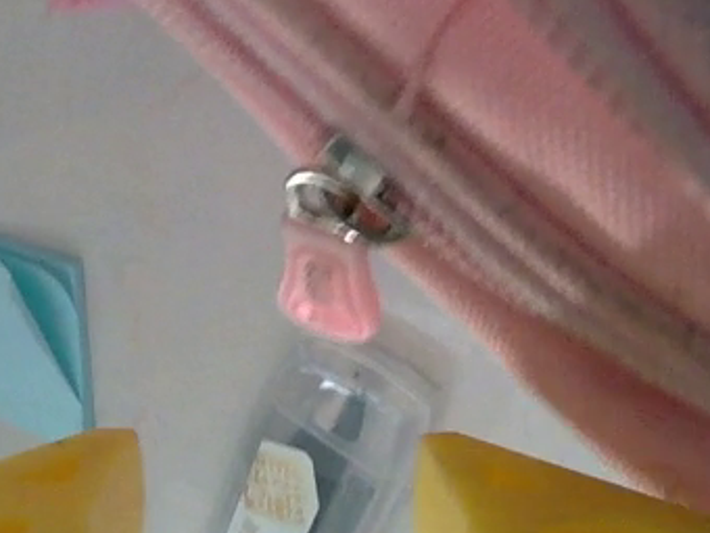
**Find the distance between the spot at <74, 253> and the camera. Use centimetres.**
26.6

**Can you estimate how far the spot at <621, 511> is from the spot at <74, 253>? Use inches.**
8.8

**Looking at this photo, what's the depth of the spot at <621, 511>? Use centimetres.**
7.8

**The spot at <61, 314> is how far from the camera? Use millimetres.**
271

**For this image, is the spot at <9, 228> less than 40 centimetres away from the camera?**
yep

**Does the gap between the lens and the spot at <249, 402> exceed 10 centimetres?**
yep

